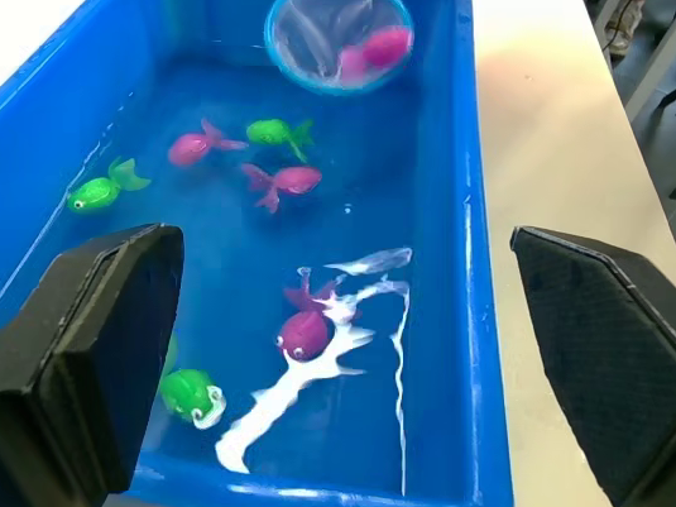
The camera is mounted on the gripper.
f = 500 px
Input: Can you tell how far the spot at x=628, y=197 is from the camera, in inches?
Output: 11.8 in or so.
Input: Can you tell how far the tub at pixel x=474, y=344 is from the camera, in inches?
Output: 5.3 in or so.
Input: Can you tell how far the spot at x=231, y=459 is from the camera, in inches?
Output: 6.5 in or so.
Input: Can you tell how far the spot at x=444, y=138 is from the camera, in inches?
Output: 8.3 in or so.
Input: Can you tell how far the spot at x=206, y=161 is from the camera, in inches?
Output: 9.9 in or so.
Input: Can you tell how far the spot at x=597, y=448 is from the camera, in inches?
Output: 2.9 in or so.
